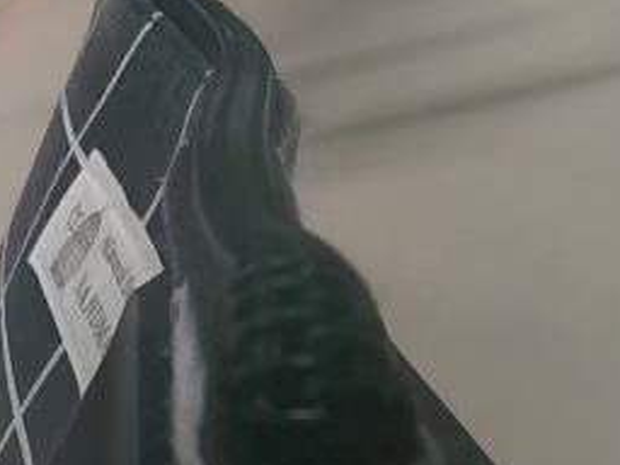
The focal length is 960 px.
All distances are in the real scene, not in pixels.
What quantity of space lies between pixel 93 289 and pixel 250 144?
0.153 ft

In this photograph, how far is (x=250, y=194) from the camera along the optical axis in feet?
0.251

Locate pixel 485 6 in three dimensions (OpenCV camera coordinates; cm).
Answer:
(5.3, -7.0, 31.0)

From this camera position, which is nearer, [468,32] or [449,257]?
[449,257]

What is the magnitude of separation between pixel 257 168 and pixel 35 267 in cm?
7.1

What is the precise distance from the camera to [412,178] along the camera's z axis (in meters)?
0.253

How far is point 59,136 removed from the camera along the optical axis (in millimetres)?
145

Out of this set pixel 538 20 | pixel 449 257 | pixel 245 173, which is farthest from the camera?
pixel 538 20

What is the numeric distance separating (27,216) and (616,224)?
0.127 meters

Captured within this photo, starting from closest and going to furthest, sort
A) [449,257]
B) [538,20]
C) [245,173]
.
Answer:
1. [245,173]
2. [449,257]
3. [538,20]

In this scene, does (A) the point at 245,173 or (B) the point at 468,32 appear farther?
(B) the point at 468,32

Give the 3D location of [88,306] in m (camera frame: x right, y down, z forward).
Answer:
(-0.030, 0.010, 0.125)

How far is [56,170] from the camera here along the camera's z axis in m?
0.142

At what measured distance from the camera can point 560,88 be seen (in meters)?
0.261

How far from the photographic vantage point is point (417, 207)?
243mm

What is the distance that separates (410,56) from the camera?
30.3cm

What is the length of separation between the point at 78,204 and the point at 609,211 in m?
0.129

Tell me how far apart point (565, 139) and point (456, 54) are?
0.203 feet

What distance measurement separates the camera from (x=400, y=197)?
24.8cm

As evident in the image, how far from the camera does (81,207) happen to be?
0.132 meters

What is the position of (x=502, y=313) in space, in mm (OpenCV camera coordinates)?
(39, 17, 205)

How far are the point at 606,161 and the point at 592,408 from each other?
72 millimetres
